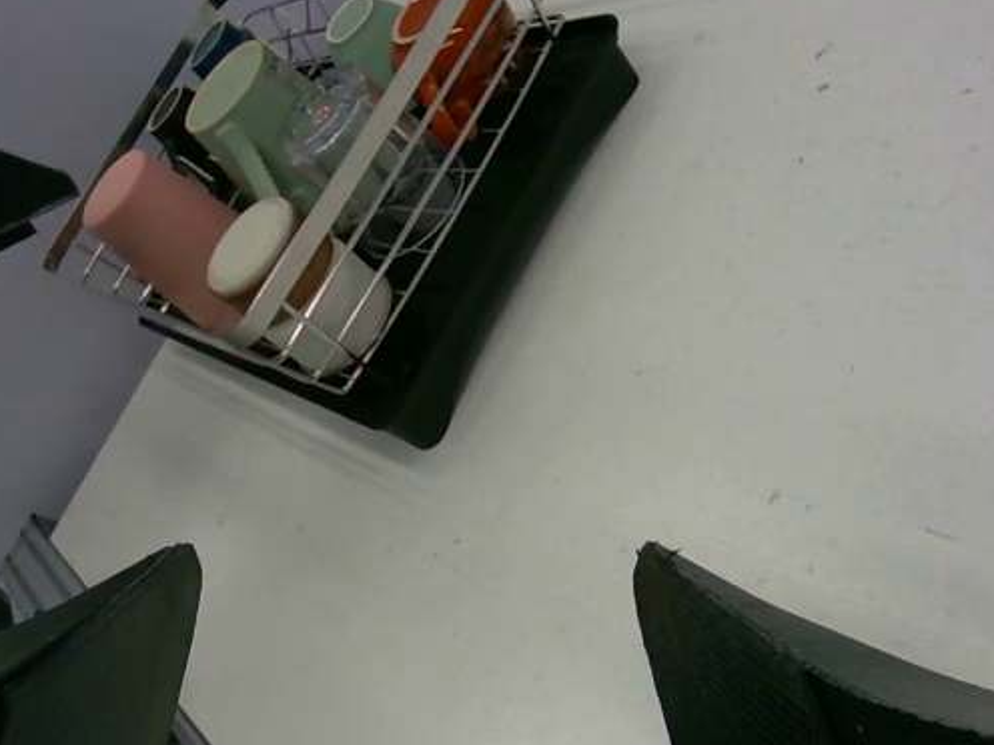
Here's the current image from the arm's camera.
If this photo were flipped upside down, would the green mug at column 241, row 105 appear below the pink tumbler at column 161, row 223?
yes
In a horizontally flipped copy of this photo, which side of the green mug at column 241, row 105 would the orange cup at column 487, row 55 be on: right or left?
left
If someone wants to set a spoon beside the green mug at column 241, row 105 on the same side as the gripper, which side, left or right, in the camera's view should they use?
right
If a person has spotted the pink tumbler at column 161, row 223, is looking rightward in the picture the right advice for finding the orange cup at column 487, row 55?
yes
